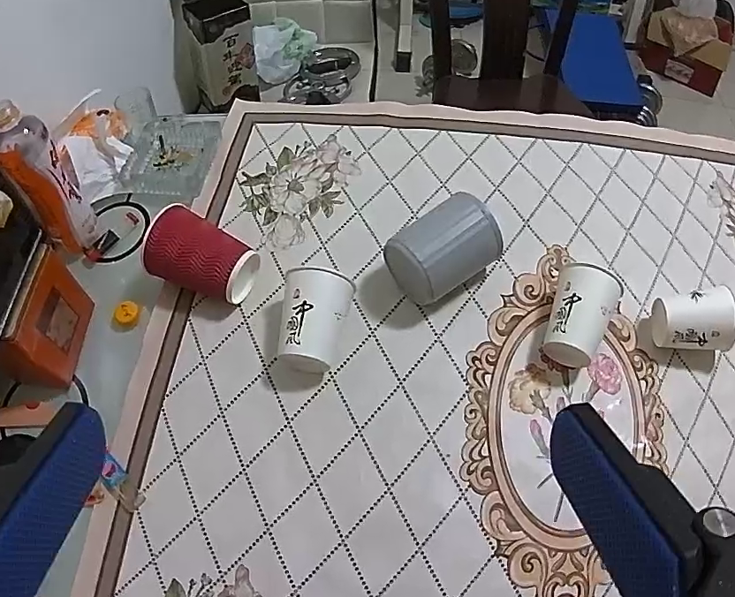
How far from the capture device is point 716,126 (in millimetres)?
1811

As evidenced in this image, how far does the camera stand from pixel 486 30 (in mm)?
1214

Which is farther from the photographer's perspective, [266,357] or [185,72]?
[185,72]

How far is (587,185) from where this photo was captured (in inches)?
26.46

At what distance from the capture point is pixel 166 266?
55.4 centimetres

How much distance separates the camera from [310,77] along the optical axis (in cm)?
128.5

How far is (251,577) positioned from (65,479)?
0.411 metres

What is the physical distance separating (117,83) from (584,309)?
0.868 m

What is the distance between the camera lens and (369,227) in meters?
0.647

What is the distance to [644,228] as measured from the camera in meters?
0.633

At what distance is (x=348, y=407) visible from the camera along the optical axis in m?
0.531

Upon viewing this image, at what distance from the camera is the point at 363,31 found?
4.440ft

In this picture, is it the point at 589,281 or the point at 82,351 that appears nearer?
the point at 589,281

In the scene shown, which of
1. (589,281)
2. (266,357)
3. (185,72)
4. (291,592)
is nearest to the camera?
(291,592)

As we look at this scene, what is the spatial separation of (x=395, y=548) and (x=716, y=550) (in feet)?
1.407

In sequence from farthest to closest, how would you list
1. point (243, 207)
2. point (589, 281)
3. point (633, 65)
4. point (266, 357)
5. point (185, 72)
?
point (633, 65) → point (185, 72) → point (243, 207) → point (266, 357) → point (589, 281)

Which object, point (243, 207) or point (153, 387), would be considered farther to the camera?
point (243, 207)

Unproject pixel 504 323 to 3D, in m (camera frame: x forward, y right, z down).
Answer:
(0.573, 0.148, 0.028)

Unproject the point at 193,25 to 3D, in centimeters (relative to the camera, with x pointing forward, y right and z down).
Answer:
(101.3, -36.7, -58.2)

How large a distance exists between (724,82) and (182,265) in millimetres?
2538

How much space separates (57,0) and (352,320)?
2.165ft

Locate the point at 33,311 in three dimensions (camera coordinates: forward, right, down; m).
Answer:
(0.473, -0.335, 0.020)
